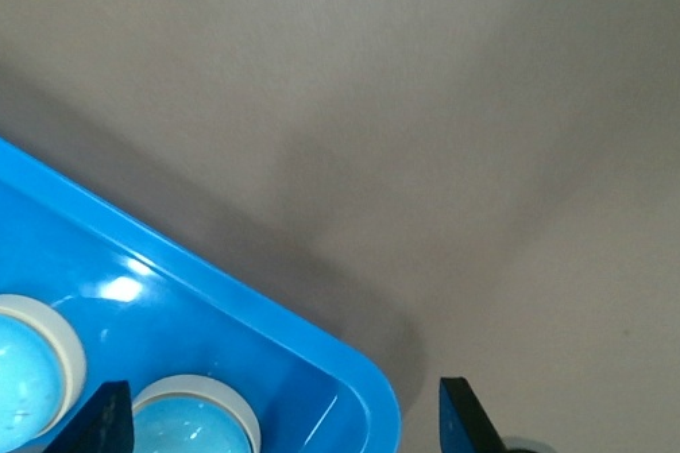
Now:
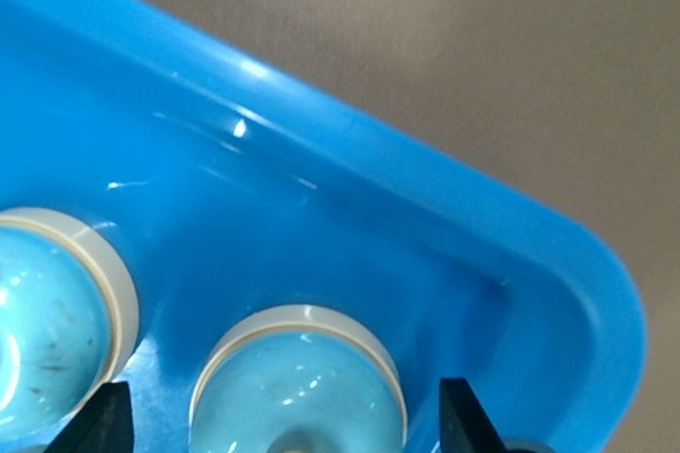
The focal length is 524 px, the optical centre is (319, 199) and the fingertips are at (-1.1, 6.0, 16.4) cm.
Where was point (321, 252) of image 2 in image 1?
[211, 342]
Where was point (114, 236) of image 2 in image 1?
[70, 318]
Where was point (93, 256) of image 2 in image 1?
[55, 335]
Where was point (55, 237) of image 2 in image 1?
[31, 324]
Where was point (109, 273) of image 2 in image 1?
[66, 346]
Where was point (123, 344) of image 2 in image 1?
[72, 394]
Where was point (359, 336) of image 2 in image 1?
[229, 402]
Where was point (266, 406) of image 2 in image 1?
[159, 448]
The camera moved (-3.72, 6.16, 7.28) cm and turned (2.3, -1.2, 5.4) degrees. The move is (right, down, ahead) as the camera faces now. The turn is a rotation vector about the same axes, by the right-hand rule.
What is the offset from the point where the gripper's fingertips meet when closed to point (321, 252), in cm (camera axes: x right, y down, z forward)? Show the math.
Match in image 1: (211, 342)
Lens distortion: small
Corrected for the turn = (211, 342) rotated by (-2.3, 1.2, -5.4) degrees = (236, 373)
Parallax in y = 373 - 252 = 121 px
Pixels from centre = 373 - 199 = 174 px
Depth = (focal length * move down - pixels from centre * move ahead) / parallax = (524 * 6.16 - 174 * 7.28) / 121 = (3227.84 - 1266.72) / 121 = 1961.12 / 121 = 16.2 cm
Right of the camera = (x - centre x) * depth / focal length = (321 - 319) * 16.2 / 524 = 0.1 cm
Down from the camera = (y - centre y) * depth / focal length = (252 - 199) * 16.2 / 524 = 1.6 cm
From the fingertips = (right, down, depth) - fingertips = (0.1, 1.6, 16.2) - (-1.1, 6.0, 16.4) = (1.2, -4.4, -0.2) cm
Would the fingertips close on that exact spot? no
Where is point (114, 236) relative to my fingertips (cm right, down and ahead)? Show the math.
Match in image 1: (70, 318)
Lens distortion: small
Corrected for the turn = (70, 318) rotated by (-2.3, 1.2, -5.4) degrees = (94, 362)
Parallax in y = 362 - 236 = 126 px
Pixels from centre = 362 - 199 = 163 px
Depth = (focal length * move down - pixels from centre * move ahead) / parallax = (524 * 6.16 - 163 * 7.28) / 126 = (3227.84 - 1186.64) / 126 = 2041.2 / 126 = 16.2 cm
Right of the camera = (x - centre x) * depth / focal length = (114 - 319) * 16.2 / 524 = -6.3 cm
Down from the camera = (y - centre y) * depth / focal length = (236 - 199) * 16.2 / 524 = 1.1 cm
From the fingertips = (right, down, depth) - fingertips = (-6.3, 1.1, 16.2) - (-1.1, 6.0, 16.4) = (-5.2, -4.9, -0.2) cm
Would the fingertips close on that exact spot? no
